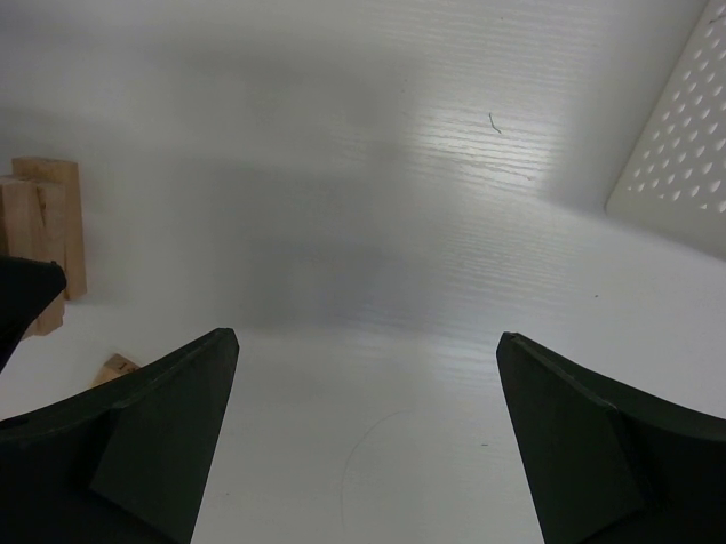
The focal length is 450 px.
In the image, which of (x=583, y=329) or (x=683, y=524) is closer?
(x=683, y=524)

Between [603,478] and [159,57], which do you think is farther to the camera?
[159,57]

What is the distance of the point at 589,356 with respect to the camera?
0.842 ft

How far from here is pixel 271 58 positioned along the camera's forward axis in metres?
0.219

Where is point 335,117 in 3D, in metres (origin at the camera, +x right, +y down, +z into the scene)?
(-0.014, -0.077, 0.225)

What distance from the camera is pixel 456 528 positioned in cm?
30.0

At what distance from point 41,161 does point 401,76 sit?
0.611ft

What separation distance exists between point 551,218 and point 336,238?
4.50 inches

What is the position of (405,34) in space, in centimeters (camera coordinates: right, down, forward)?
(2.0, -11.2, 21.2)

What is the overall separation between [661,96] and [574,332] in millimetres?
127

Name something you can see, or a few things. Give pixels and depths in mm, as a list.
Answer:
- white tray (684,135): 185 mm

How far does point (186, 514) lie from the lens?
11.1 centimetres

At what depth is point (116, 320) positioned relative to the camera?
267mm

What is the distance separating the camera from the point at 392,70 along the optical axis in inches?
8.56

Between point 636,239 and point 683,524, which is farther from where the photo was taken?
point 636,239

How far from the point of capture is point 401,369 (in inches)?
10.47

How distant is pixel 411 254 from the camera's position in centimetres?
24.4

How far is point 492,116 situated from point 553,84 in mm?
32
